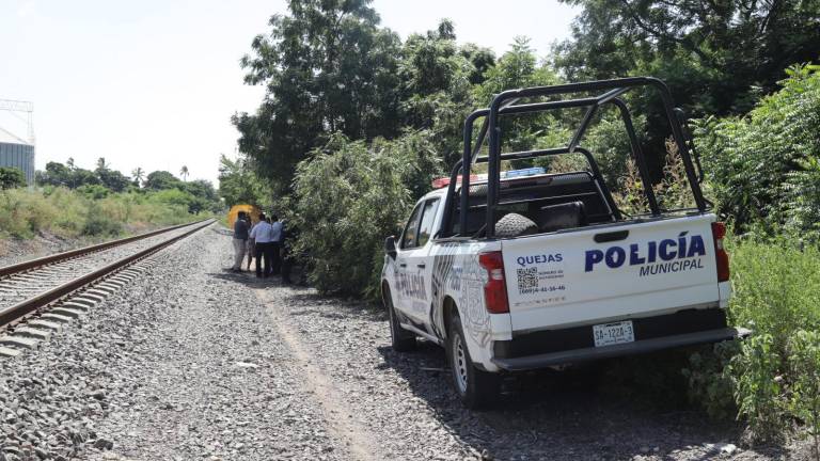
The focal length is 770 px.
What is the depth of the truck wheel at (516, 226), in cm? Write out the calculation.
Edge pixels: (494, 226), (537, 226)
Real size ~ 36.8 cm
Apparent size = 537 - 494 = 43 px
Distance = focal length * real size / apparent size = 770 * 36.8 / 43 = 659.0 cm
